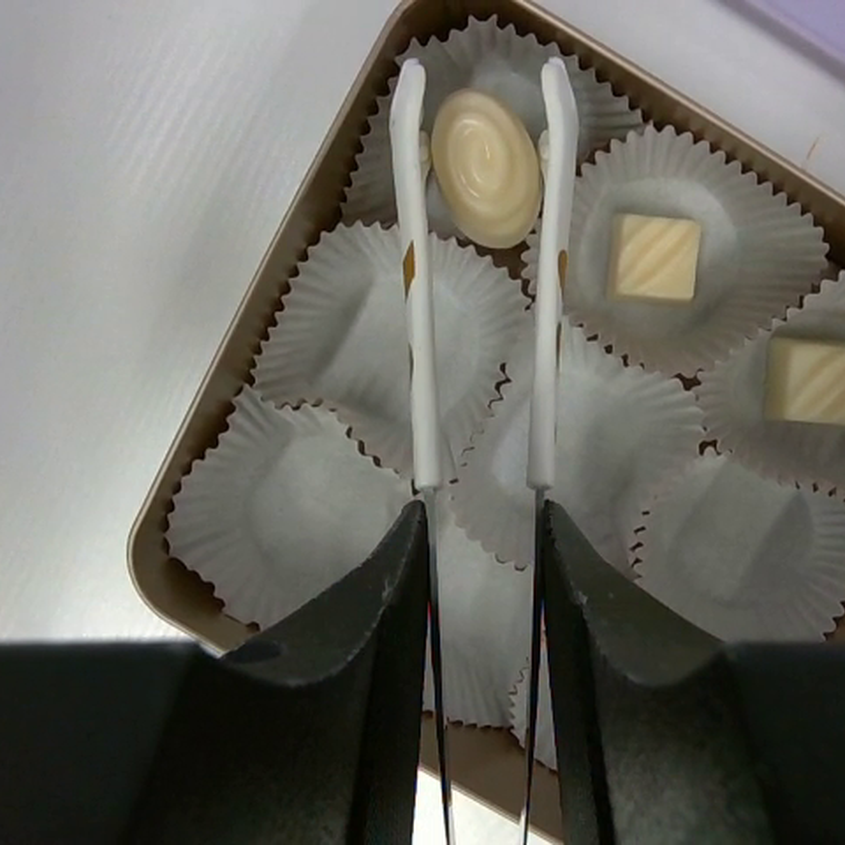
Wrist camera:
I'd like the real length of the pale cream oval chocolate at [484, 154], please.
3.6 centimeters
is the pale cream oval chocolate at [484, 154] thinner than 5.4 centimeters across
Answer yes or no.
yes
